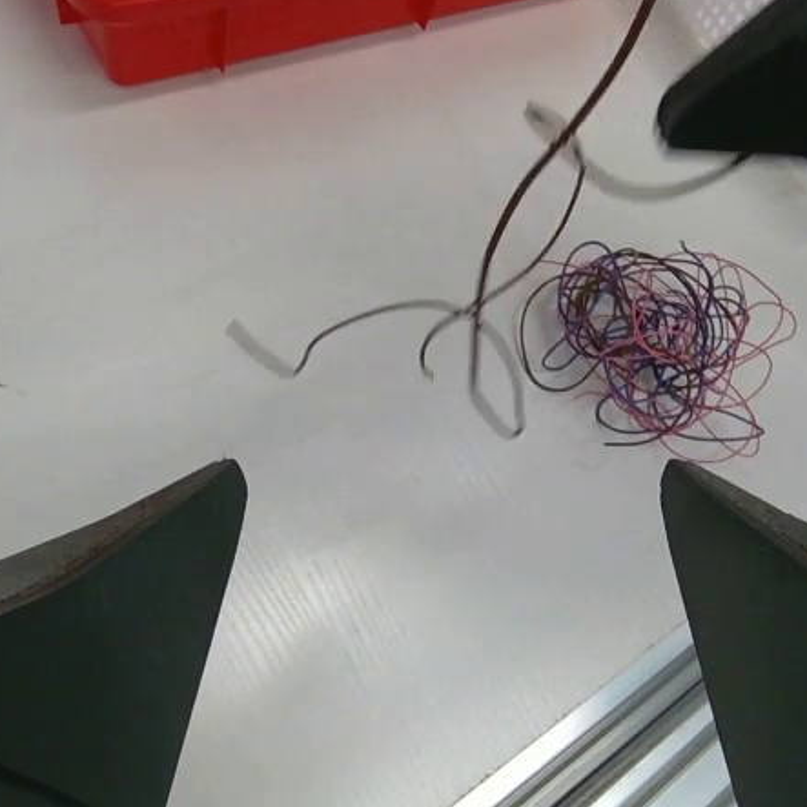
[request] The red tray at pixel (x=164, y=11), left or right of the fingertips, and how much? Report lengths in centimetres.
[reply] 12.8 centimetres left.
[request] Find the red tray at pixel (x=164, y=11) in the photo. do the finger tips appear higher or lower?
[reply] Lower.
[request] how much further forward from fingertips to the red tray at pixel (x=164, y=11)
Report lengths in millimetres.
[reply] Around 288 millimetres.
